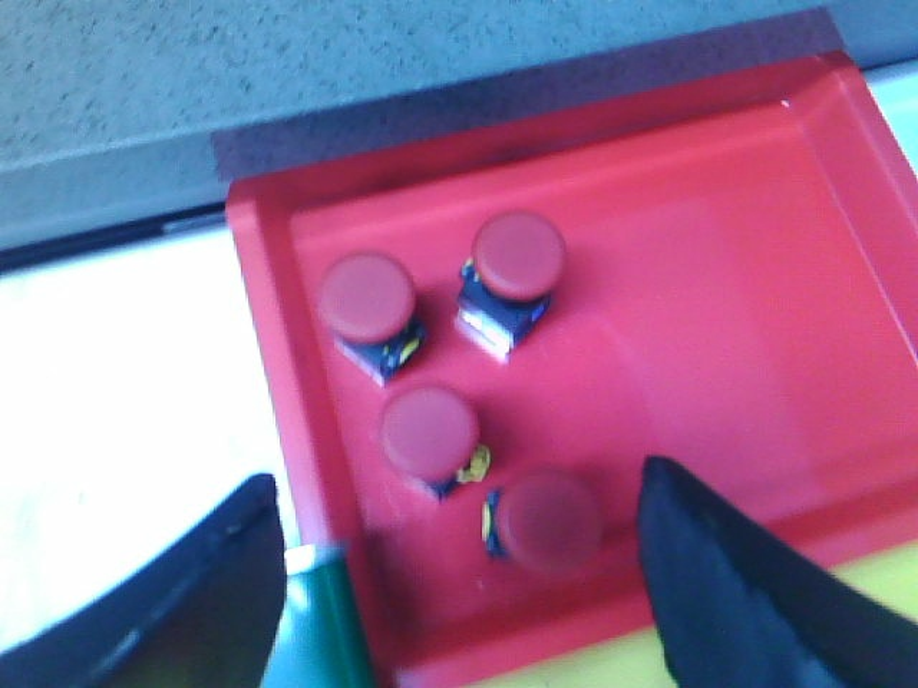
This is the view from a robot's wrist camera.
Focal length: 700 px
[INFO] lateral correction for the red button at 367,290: Left by 3.8 cm.
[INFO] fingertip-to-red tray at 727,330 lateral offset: Right by 13.2 cm.
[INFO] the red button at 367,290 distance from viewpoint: 27.1 cm.
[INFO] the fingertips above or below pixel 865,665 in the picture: Above.
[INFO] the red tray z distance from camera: 35.5 cm.
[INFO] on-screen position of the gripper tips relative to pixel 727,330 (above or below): Below.
